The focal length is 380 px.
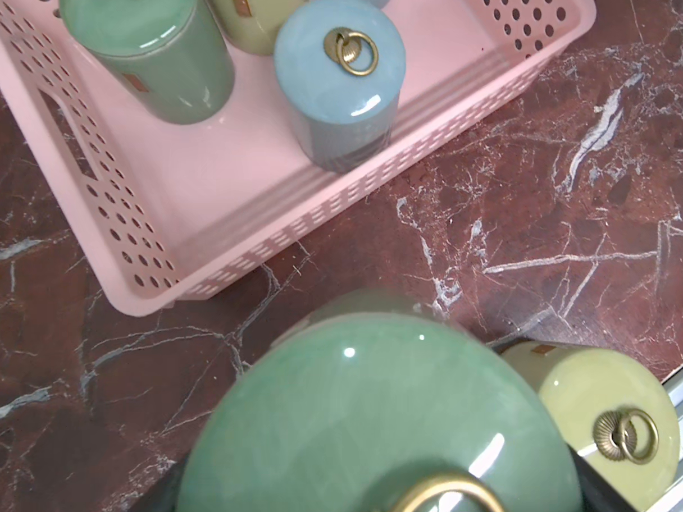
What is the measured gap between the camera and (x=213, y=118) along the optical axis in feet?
1.03

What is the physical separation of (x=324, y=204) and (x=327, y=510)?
0.17m

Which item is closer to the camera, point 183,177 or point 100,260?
point 100,260

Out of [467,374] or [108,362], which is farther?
[108,362]

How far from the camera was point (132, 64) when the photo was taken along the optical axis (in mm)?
240

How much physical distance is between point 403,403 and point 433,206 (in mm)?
251

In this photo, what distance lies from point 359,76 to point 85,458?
30.4 cm

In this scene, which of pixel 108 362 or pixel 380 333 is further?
pixel 108 362

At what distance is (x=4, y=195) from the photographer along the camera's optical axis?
31.5 centimetres

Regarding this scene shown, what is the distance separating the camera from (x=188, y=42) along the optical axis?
24.5 centimetres

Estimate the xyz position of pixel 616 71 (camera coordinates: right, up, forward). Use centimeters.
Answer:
(24.6, 15.4, 30.9)

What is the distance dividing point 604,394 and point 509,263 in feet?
0.40

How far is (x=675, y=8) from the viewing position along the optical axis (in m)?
0.32

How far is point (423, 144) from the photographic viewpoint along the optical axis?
26.0 cm

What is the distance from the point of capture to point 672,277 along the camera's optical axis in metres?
0.28

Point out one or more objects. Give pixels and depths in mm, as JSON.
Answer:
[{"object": "green tea canister", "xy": [365, 423], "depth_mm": 65}]

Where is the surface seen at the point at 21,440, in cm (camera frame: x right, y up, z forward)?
(-22.0, -12.0, 29.0)

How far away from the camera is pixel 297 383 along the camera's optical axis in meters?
0.07
